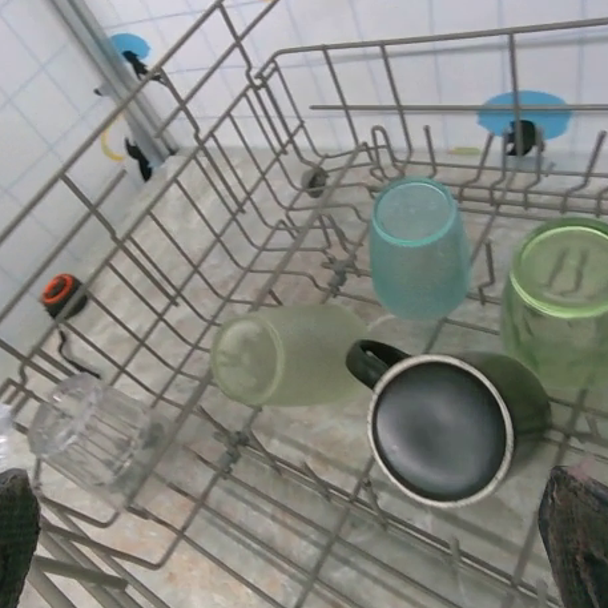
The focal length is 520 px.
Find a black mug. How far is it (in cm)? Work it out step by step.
Position in the image: (455, 419)
Endpoints: (369, 420), (538, 437)
Span in pixels = √((538 - 369)² + (437 - 420)²) = 170 px
Physical span ≈ 9.5 cm
Distance = focal length · physical span / span in pixels = 520 · 9.5 / 170 = 29.1 cm
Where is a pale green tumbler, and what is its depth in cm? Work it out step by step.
Position in the image: (276, 355)
Endpoints: (289, 306), (289, 405)
Span in pixels = 405 - 306 = 99 px
Physical span ≈ 6.5 cm
Distance = focal length · physical span / span in pixels = 520 · 6.5 / 99 = 34.1 cm
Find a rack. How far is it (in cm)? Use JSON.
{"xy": [273, 524], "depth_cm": 40.3}
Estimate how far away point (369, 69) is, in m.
0.575
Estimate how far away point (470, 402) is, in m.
0.267
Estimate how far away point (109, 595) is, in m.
0.260
